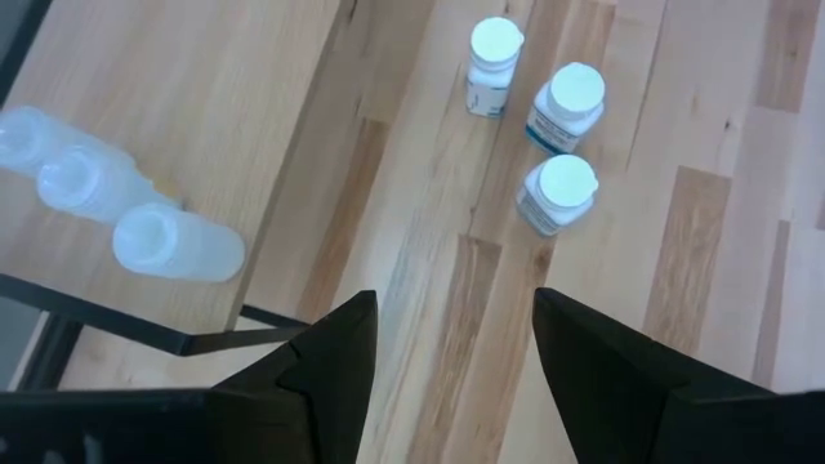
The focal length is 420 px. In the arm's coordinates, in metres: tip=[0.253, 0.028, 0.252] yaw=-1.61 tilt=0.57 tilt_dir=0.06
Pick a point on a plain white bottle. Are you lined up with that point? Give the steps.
Plain white bottle: pixel (93, 186)
Spot straight below the gripper: (449, 324)
Gap right in the picture: about -0.164 m
Gap up in the picture: about 0.061 m
Picture right, in the arm's axes = (cos(yaw), sin(yaw)) = (cos(-1.61), sin(-1.61)) = (-0.039, -0.999)
Picture up, in the arm's axes = (-sin(yaw), cos(yaw)) = (0.999, -0.039)
Move = gap right * picture right + gap up * picture up = -0.164 * (-0.039, -0.999) + 0.061 * (0.999, -0.039) = (0.067, 0.161) m
Target = tip + move = (0.253, 0.028) + (0.067, 0.161) = (0.320, 0.189) m
Length of the move = sqrt(0.067^2 + 0.161^2) = 0.174 m
Lined up (within 0.02 m)? 0.174 >= 0.02, so no
